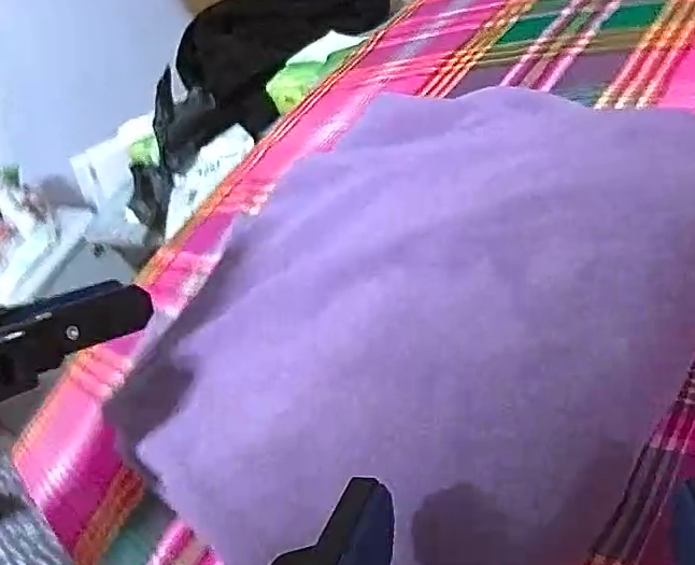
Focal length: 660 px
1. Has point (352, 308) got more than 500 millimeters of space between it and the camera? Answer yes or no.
No.
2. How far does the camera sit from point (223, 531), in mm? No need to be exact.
Roughly 171 millimeters from the viewpoint.
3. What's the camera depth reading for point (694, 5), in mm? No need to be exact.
Roughly 313 millimeters.
